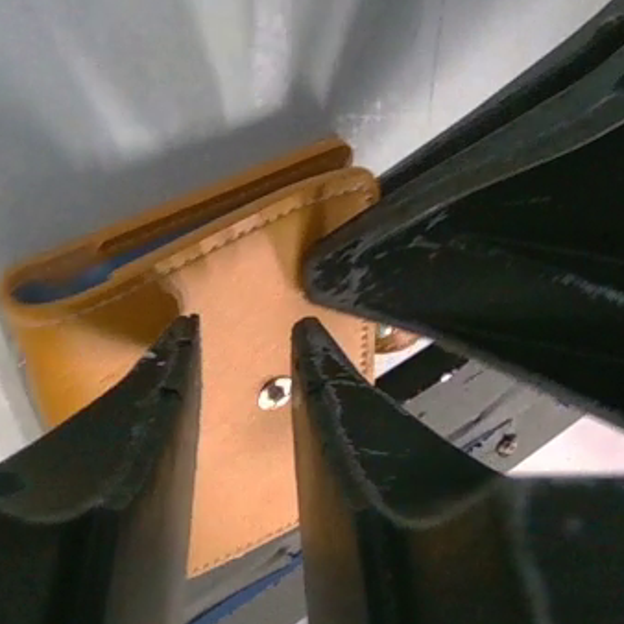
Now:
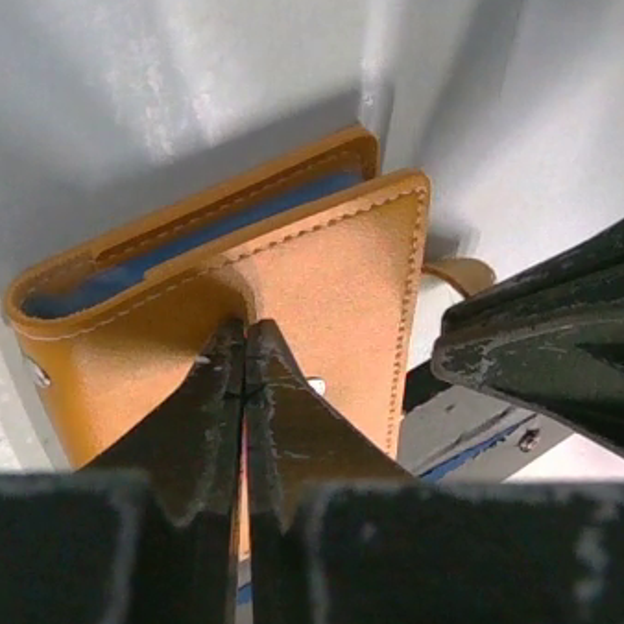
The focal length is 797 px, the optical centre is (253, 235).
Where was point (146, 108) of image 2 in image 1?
[77, 138]
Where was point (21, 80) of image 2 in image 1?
out of view
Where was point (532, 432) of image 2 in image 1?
[509, 437]
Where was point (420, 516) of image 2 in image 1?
on the gripper
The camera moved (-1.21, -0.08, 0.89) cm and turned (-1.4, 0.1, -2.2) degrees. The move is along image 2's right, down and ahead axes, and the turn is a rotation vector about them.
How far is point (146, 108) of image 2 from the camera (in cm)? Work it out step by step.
Same point in image 1: (77, 138)
Lens distortion: small
Without the rotation = (77, 138) rotated by (1.4, -0.1, 2.2) degrees = (79, 111)
Disparity in x = 79 - 146 = -67 px
Pixels from centre = 79 - 253 = -174 px
Depth = (focal length * move right - pixels from centre * move ahead) / disparity = (797 * (-1.21) - (-174) * 0.89) / (-67) = (-964.37 - (-154.86)) / (-67) = -809.51 / (-67) = 12.1 cm
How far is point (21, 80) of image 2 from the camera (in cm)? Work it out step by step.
Same point in image 1: out of view, so can't triangulate
Depth: about 10.7 cm
